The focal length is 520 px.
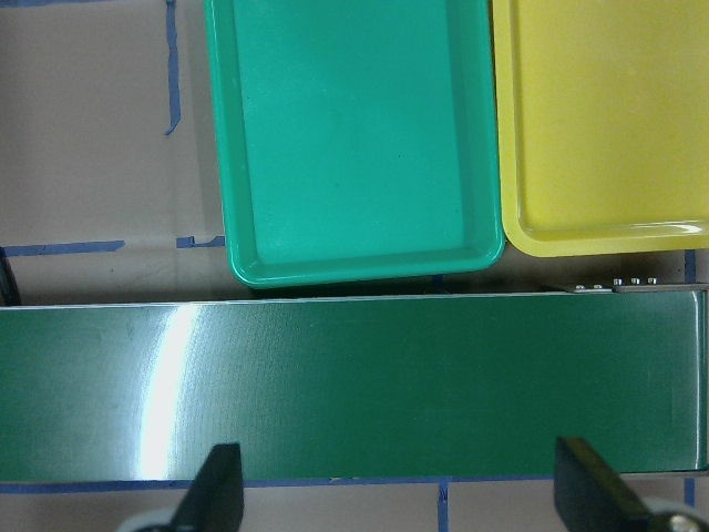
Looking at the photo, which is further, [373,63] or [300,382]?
[373,63]

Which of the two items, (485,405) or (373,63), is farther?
(373,63)

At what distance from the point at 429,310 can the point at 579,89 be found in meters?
0.253

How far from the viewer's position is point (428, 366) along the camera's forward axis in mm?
422

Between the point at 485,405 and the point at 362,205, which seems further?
the point at 362,205

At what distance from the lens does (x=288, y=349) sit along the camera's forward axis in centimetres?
42.6

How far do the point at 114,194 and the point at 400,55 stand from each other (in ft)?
0.989

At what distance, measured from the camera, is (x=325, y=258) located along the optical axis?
489 millimetres

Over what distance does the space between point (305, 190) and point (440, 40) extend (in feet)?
0.609

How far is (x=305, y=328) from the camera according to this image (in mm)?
424

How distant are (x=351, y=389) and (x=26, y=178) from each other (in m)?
0.374

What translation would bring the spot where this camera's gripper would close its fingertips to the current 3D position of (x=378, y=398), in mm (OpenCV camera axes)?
(6, 51, 265)

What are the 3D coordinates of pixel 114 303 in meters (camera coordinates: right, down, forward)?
(-0.236, 0.036, 0.502)

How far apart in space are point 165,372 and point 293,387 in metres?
0.107

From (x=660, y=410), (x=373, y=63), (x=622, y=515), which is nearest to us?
(x=622, y=515)

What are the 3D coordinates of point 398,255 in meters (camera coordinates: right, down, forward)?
(0.039, -0.010, 0.484)

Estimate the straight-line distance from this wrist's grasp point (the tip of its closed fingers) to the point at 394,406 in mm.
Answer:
272

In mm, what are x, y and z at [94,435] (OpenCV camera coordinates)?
(-221, 143, 434)

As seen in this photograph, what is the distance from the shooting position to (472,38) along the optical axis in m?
0.459

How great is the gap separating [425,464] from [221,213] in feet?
0.960

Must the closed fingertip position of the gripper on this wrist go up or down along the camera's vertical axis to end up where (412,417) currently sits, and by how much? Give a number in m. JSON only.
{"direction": "down", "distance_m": 0.067}

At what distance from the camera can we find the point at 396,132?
0.480m

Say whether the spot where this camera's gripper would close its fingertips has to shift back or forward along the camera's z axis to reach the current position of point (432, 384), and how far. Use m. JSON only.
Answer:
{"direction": "forward", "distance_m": 0.263}

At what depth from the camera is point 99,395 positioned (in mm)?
433

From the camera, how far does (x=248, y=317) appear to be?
1.396 ft

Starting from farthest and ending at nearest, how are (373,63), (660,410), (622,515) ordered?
(373,63), (660,410), (622,515)

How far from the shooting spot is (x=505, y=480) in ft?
1.629
